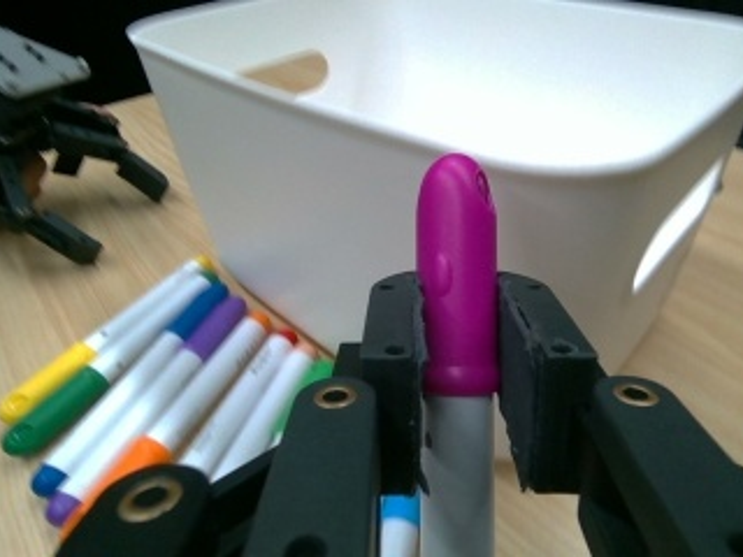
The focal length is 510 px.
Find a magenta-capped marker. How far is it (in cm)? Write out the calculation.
Position in the image: (453, 214)
Edges: (419, 275), (495, 274)
Apparent size = √((495 − 419)² + (275 − 274)²) = 76 px
Actual size ≈ 1.4 cm
Depth = focal length × actual size ÷ apparent size = 510 × 1.4 ÷ 76 = 9.4 cm
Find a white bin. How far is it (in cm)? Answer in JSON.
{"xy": [588, 93], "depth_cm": 27.7}
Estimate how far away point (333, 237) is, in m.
0.195
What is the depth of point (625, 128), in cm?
27.1
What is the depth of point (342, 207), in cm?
17.7
